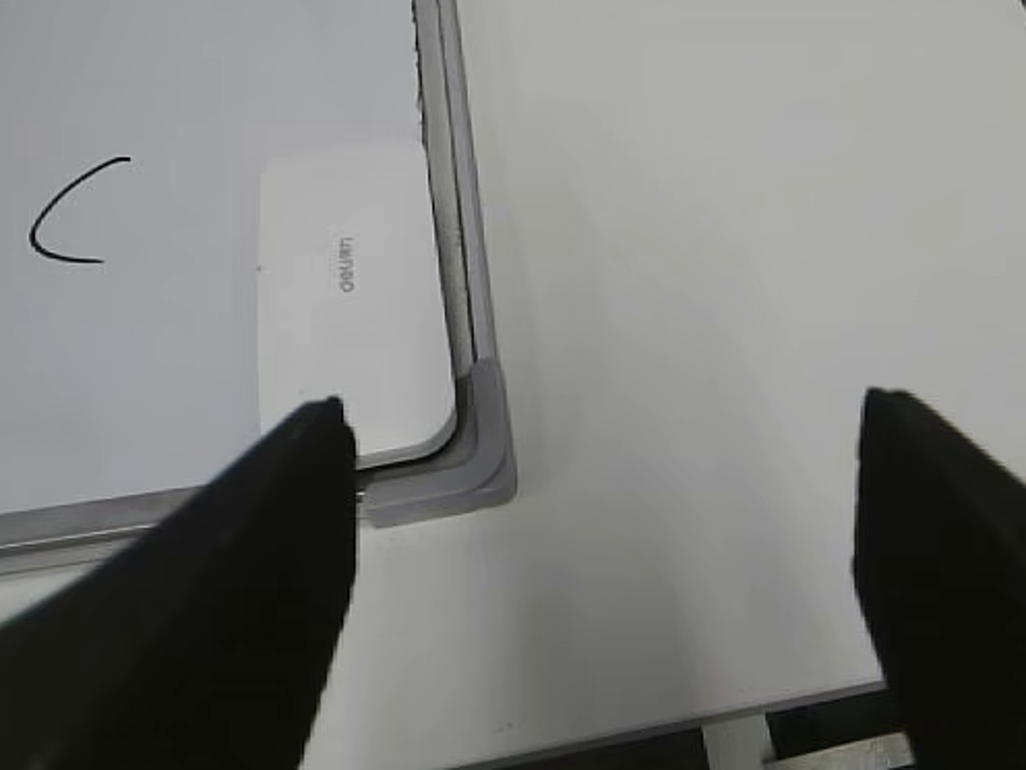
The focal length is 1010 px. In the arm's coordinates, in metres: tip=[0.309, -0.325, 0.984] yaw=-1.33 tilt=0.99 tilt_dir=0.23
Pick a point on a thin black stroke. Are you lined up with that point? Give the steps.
Thin black stroke: at (108, 164)
Where the gripper would land if lowered vertically: (583, 724)
Error right in the picture ≈ -0.192 m
Error up in the picture ≈ 0.212 m
Picture right, in the arm's axes = (cos(yaw), sin(yaw)) = (cos(-1.33), sin(-1.33)) = (0.238, -0.971)
Picture up, in the arm's axes = (-sin(yaw), cos(yaw)) = (0.971, 0.238)
Move = error right × picture right + error up × picture up = -0.192 × (0.238, -0.971) + 0.212 × (0.971, 0.238) = (0.160, 0.237) m
Goal = tip + move = (0.309, -0.325) + (0.160, 0.237) = (0.469, -0.088) m
Distance to move = √(0.160² + 0.237²) = 0.286 m
Lined up (within 0.02 m)? 0.286 ≥ 0.02, so no
